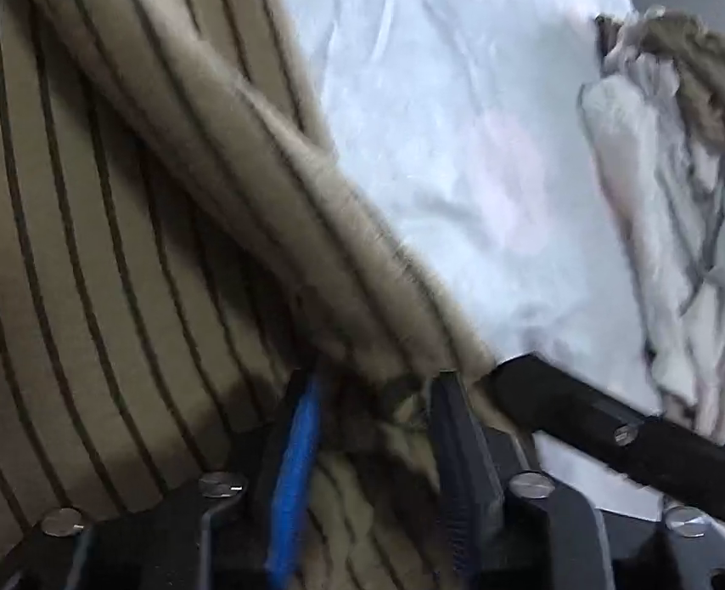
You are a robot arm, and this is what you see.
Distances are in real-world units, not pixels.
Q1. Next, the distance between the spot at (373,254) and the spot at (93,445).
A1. 0.081 m

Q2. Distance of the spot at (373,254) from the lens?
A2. 0.117 m

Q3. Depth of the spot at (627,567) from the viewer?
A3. 0.064 m

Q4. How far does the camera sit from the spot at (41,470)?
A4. 0.102 m

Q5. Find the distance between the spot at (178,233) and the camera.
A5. 0.128 m

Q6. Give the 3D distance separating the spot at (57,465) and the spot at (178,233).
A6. 0.066 m

